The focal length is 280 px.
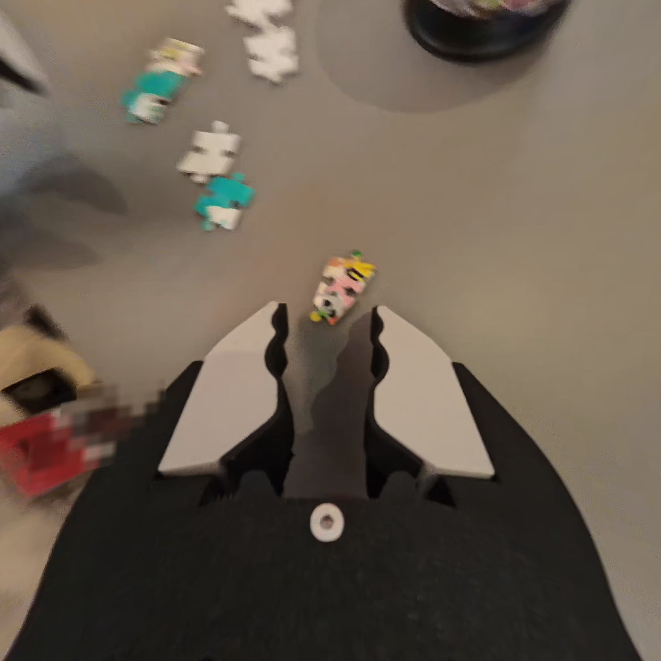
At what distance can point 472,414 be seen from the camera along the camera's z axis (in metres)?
0.07

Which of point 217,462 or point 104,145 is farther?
point 104,145

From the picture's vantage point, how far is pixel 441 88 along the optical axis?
15.8 cm

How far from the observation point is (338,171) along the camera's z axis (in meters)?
0.16

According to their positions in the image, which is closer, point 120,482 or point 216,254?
point 120,482

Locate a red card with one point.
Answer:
(43,454)

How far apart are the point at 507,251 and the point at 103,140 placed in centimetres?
26.5

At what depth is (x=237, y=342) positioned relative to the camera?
0.10m

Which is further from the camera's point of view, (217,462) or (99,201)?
(99,201)

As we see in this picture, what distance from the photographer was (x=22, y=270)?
7.32 inches

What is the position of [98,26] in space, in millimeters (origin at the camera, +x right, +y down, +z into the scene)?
(-167, -218, 199)

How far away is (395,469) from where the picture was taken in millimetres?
69

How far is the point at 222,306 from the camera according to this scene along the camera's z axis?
0.16m

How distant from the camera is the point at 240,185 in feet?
0.55

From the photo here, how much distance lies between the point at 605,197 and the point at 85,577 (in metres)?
0.23

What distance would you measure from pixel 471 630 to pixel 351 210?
0.16m

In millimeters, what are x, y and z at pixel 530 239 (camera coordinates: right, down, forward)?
(103, -47, 143)

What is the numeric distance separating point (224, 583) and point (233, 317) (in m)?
0.14
